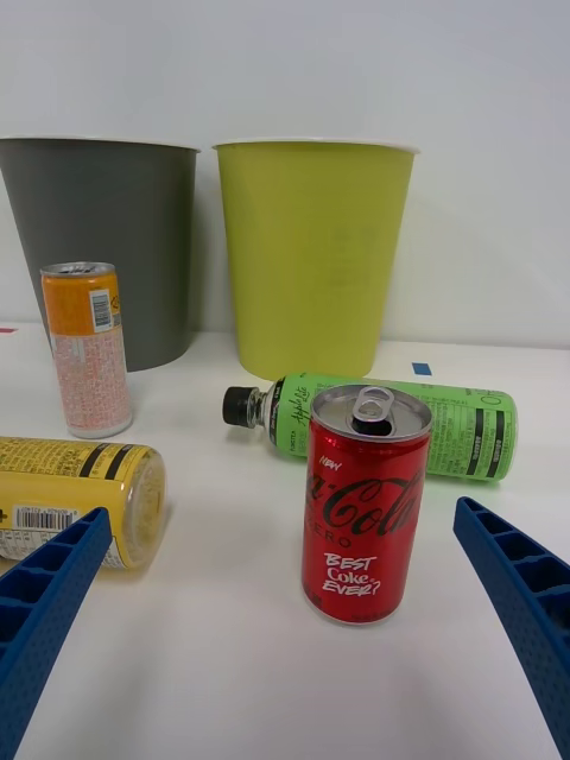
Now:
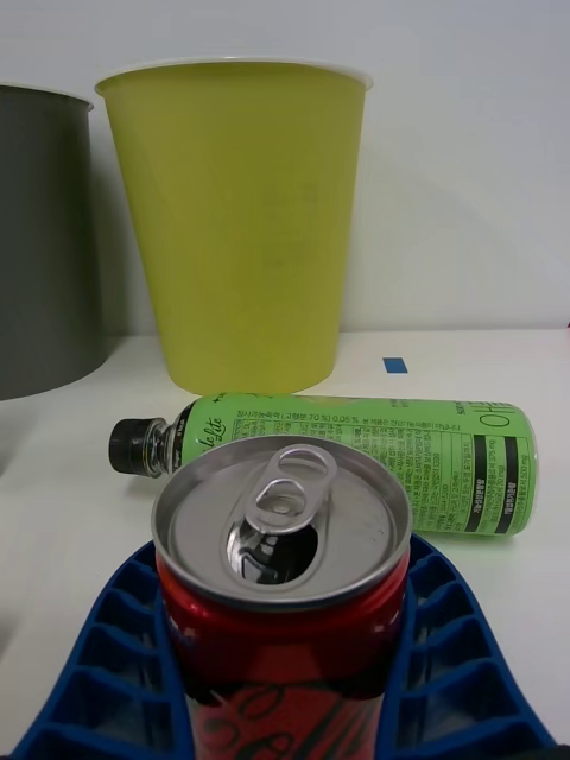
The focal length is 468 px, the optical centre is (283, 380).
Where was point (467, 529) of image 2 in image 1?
[467, 472]
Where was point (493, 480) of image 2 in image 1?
[486, 437]
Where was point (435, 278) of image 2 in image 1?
[459, 299]
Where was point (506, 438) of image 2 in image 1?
[497, 412]
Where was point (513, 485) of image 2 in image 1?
[500, 441]
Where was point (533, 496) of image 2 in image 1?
[513, 450]
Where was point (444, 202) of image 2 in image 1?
[470, 238]
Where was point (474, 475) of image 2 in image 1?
[474, 434]
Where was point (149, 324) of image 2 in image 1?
[218, 323]
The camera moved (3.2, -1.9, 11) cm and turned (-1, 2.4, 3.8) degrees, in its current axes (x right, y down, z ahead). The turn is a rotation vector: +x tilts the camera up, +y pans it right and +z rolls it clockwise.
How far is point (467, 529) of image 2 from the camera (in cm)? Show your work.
Same point in image 1: (467, 472)
Lens distortion: small
Without the rotation = (467, 472) rotated by (1, -2.4, -3.8) degrees = (449, 451)
Disparity in y = 451 - 529 = -78 px
Pixels from centre = 451 - 380 = 71 px
Depth = (focal length * move down - pixels from centre * move ahead) / disparity = (468 * (-1.9) - 71 * 11) / (-78) = (-889.2 - 781) / (-78) = -1670.2 / (-78) = 21.4 cm
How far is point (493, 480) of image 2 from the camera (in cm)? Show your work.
Same point in image 1: (486, 437)
Lens distortion: small
Without the rotation = (486, 437) rotated by (1, -2.4, -3.8) degrees = (466, 415)
Disparity in y = 415 - 480 = -65 px
Pixels from centre = 415 - 380 = 35 px
Depth = (focal length * move down - pixels from centre * move ahead) / disparity = (468 * (-1.9) - 35 * 11) / (-65) = (-889.2 - 385) / (-65) = -1274.2 / (-65) = 19.6 cm
